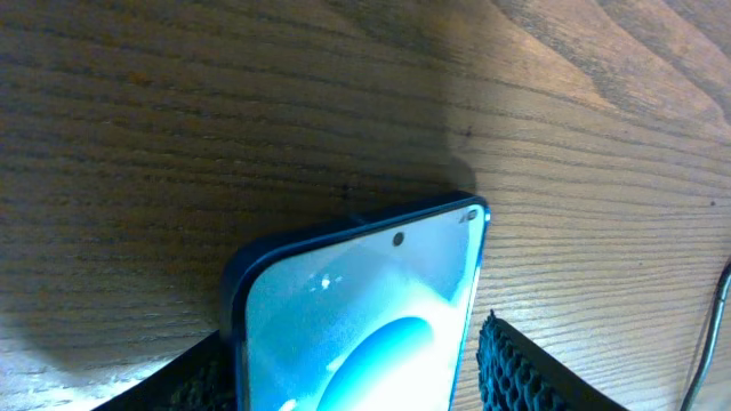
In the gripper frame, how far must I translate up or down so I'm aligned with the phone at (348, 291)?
0.8 inches up
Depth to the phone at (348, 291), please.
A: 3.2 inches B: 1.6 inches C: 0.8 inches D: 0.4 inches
A
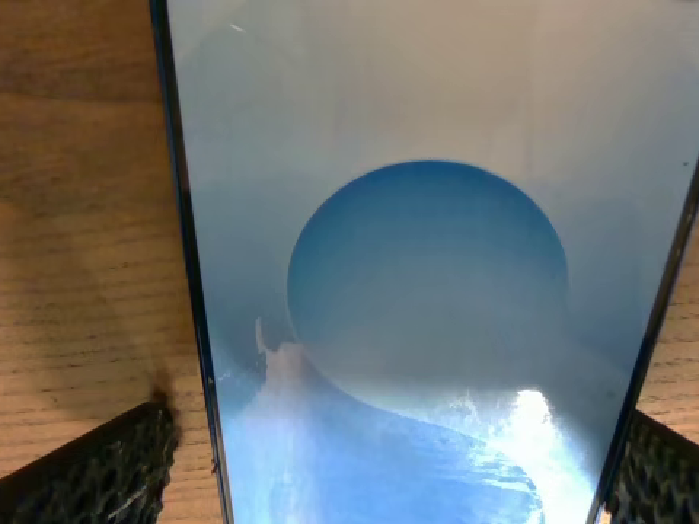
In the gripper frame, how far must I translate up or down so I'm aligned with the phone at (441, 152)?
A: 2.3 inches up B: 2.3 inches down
A
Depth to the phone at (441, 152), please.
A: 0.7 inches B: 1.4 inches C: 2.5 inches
C
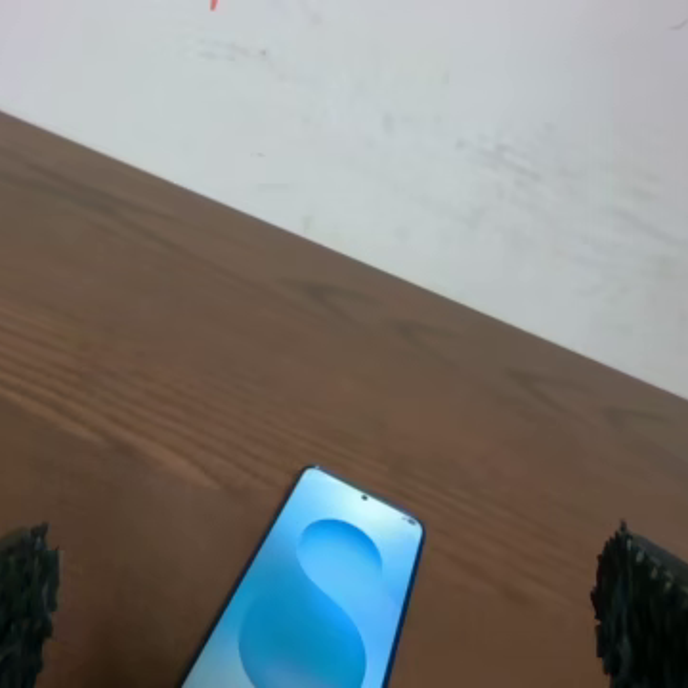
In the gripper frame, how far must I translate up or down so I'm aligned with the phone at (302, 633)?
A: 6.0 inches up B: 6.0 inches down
B
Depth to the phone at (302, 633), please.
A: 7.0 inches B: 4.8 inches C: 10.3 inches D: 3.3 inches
C
